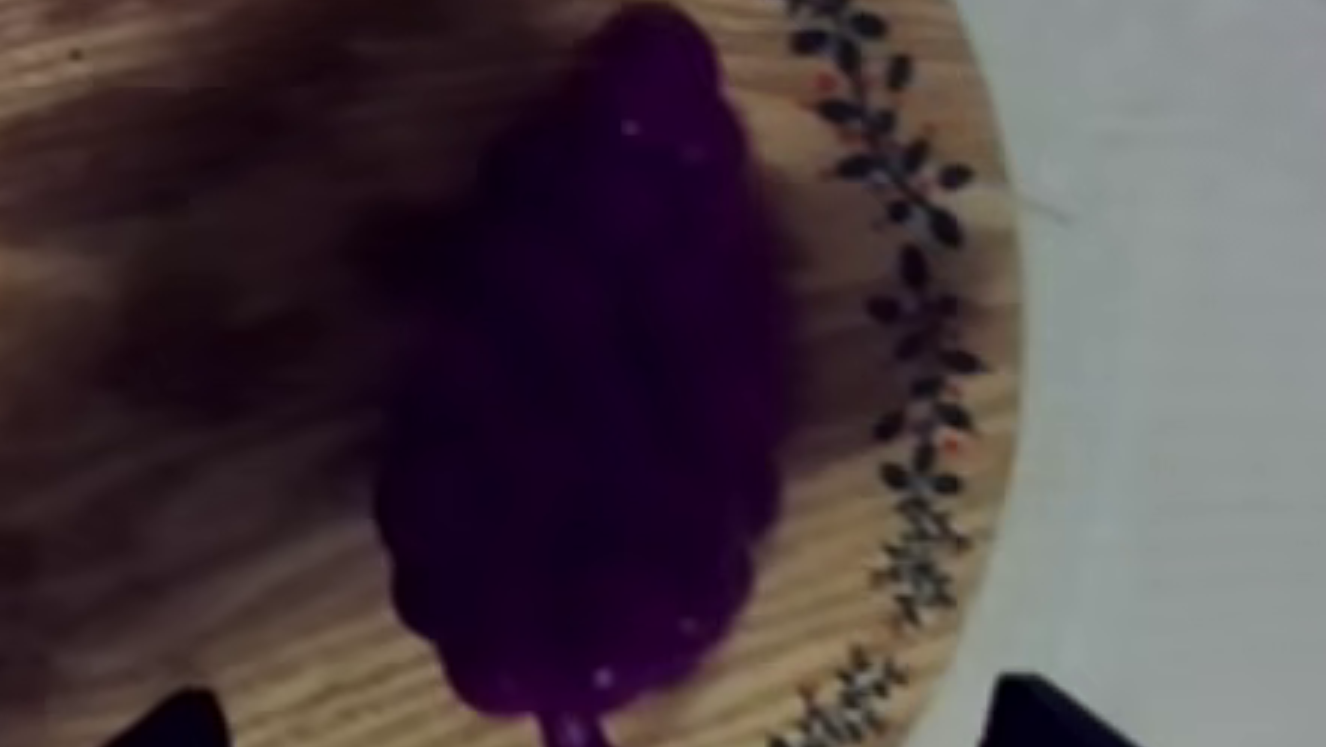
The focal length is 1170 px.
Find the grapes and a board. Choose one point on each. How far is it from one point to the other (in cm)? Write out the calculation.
Grapes: at (589, 436), depth ≈ 16.5 cm
Board: at (7, 346), depth ≈ 17.7 cm
Gap in the image plane ≈ 10.2 cm
Depth gap = 17.7 − 16.5 = 1.2 cm
Straight-line distance = √(gap in the image plane² + depth gap²) = √(10.2² + 1.2²) = 10.3 cm
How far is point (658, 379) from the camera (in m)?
0.17
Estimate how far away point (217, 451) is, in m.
0.19
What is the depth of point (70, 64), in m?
0.17
